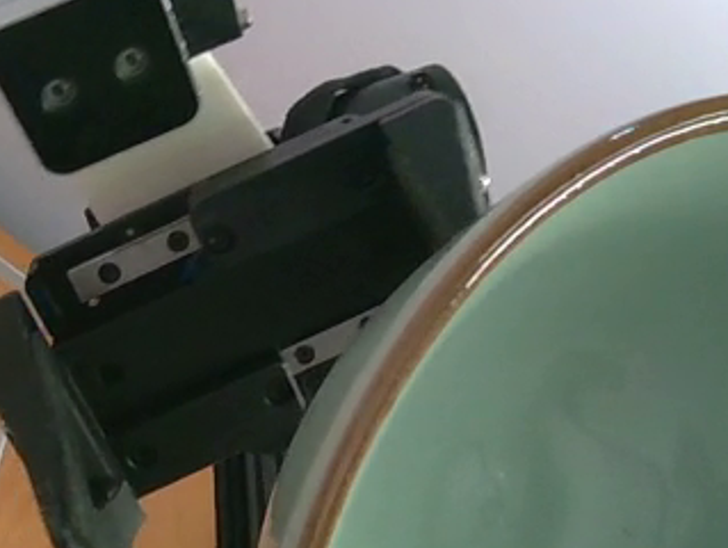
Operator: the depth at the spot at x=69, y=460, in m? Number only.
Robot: 0.167
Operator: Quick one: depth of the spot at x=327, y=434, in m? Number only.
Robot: 0.078
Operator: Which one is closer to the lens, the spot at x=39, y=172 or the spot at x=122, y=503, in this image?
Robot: spot at x=122, y=503
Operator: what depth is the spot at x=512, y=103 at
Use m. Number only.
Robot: 0.779
